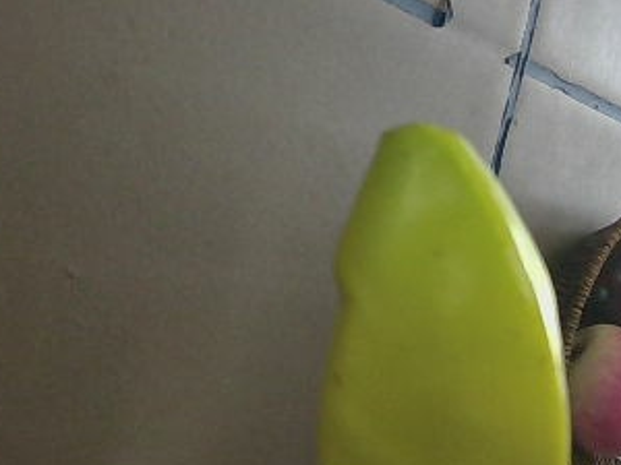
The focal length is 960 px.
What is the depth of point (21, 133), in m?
0.36
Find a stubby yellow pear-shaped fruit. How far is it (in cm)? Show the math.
Pixel: (446, 406)
Edges: (332, 357), (562, 357)
Span in the image = 562 - 332 = 230 px
True span ≈ 3.3 cm
Depth = focal length * true span / span in the image = 960 * 3.3 / 230 = 13.8 cm
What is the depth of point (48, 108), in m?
0.37
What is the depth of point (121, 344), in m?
0.41
